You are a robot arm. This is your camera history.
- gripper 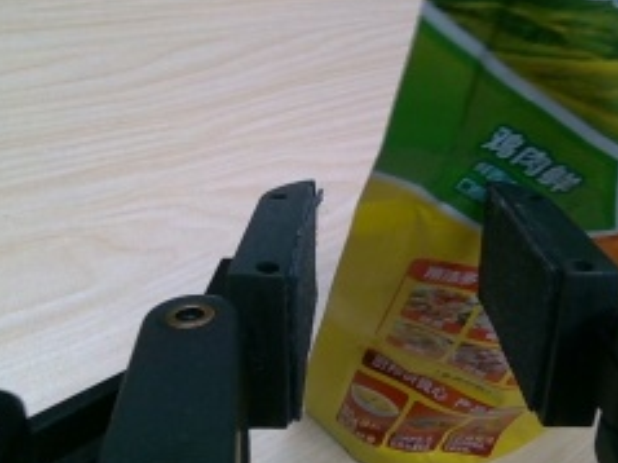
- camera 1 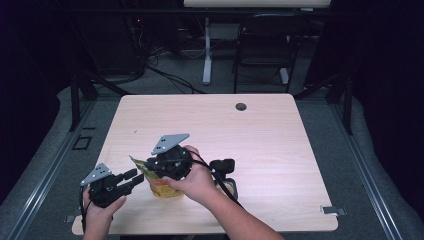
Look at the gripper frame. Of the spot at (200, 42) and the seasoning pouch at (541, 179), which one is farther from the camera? Farther: the spot at (200, 42)
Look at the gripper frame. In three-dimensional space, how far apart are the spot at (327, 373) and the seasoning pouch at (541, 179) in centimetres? That's roughly 9.5 cm.
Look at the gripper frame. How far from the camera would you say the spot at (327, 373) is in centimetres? The depth is 16.6 cm.
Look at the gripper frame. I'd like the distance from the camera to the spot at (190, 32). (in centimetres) 33.8 cm.
